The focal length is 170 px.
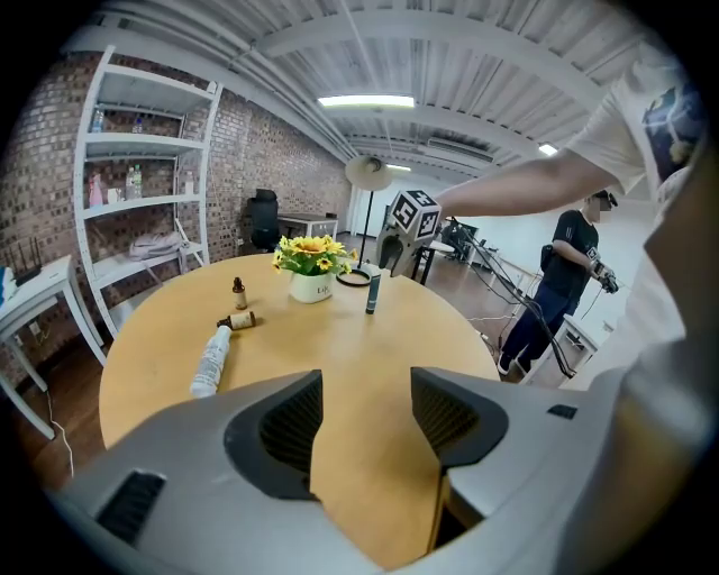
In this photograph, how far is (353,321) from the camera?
419 mm

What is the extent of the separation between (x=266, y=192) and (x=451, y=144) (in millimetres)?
3497

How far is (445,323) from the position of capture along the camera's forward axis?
18.80 inches

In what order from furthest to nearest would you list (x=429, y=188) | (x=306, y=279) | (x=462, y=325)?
(x=429, y=188)
(x=462, y=325)
(x=306, y=279)

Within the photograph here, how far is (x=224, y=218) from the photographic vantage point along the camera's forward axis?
1771 millimetres

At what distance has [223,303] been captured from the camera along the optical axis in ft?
1.211

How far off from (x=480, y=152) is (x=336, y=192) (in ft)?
12.713

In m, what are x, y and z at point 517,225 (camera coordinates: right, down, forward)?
(4.549, -1.662, 3.842)

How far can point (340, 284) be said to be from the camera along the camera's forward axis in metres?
0.602

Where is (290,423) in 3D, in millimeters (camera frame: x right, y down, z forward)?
(-38, 75, 69)

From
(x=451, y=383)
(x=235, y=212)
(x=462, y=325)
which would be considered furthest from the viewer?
(x=235, y=212)

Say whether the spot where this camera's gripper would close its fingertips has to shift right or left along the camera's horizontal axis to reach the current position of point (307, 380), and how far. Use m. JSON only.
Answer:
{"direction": "left", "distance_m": 0.042}

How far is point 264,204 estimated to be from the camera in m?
2.017

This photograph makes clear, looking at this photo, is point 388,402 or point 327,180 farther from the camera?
point 327,180

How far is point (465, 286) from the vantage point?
3242 mm

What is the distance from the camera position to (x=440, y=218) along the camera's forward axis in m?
0.331

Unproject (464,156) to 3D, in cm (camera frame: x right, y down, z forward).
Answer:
(208.7, -257.6, 271.4)

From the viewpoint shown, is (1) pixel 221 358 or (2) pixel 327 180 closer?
(1) pixel 221 358

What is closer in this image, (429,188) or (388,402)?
(388,402)

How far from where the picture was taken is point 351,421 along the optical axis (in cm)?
20.1

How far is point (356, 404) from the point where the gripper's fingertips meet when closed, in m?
0.181

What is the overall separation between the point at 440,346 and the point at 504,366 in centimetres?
160.2

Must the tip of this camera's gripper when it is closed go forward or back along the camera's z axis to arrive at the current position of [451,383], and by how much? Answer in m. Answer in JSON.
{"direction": "back", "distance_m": 0.033}

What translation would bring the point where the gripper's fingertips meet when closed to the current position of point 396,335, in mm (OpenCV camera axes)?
(72, 78, 289)

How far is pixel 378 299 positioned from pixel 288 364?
34.4cm

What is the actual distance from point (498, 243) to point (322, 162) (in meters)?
5.793

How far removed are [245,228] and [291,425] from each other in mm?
2840
